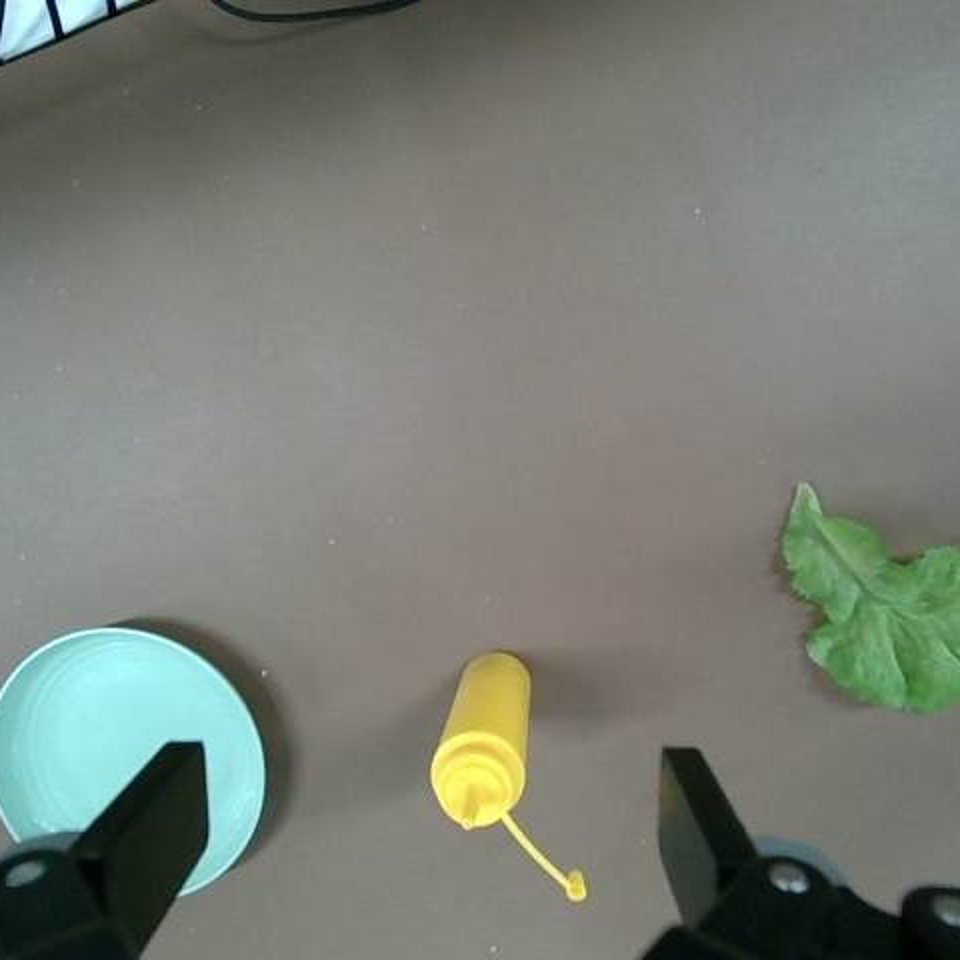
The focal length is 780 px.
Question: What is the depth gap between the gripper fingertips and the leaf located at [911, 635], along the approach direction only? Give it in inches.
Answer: 12.5 in

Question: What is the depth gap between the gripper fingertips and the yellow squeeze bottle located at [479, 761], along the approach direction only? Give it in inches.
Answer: 8.0 in

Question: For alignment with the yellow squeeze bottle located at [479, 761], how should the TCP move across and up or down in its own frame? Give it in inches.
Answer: 0.3 in right / 3.9 in down

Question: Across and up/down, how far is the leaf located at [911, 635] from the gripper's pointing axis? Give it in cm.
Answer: 28.1 cm right / 7.4 cm down

